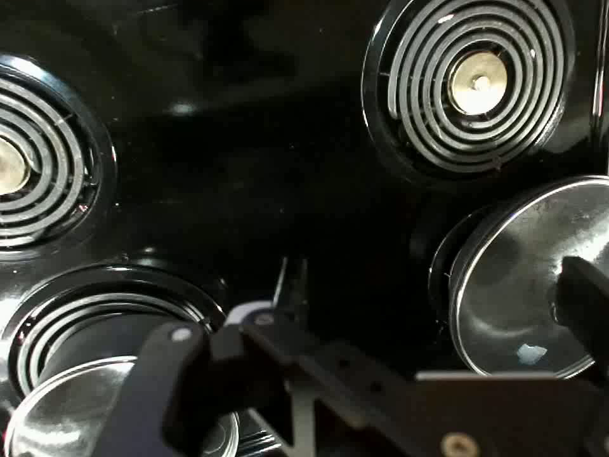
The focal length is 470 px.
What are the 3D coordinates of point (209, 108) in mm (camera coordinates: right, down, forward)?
(-85, -109, 433)

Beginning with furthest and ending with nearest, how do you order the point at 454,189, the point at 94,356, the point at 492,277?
1. the point at 492,277
2. the point at 454,189
3. the point at 94,356

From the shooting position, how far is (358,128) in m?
0.46

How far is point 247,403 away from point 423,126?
1.298ft

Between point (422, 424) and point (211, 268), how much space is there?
0.44 metres

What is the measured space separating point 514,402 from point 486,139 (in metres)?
0.45

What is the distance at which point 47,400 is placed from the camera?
0.41m

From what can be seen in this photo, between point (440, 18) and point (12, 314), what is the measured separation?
0.50m

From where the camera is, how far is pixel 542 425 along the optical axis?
0.263 feet

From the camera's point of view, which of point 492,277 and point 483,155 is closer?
point 483,155

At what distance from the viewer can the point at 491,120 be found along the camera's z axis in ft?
1.54

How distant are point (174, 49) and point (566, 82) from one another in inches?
15.58

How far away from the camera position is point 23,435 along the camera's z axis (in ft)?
1.38

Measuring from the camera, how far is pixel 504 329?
55.4 centimetres

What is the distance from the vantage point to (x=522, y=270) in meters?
0.56

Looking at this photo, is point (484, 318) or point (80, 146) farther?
point (484, 318)

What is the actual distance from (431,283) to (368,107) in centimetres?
23.0

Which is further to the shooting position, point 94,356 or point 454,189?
point 454,189

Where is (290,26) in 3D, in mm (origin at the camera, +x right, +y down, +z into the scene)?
(-11, -179, 415)

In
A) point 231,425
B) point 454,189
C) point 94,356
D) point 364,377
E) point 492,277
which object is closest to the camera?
point 364,377

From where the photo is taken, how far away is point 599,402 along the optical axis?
0.269 ft

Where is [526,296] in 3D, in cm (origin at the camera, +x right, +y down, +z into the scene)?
(27.8, 8.5, 56.1)

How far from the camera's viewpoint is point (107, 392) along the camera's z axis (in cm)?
41.8
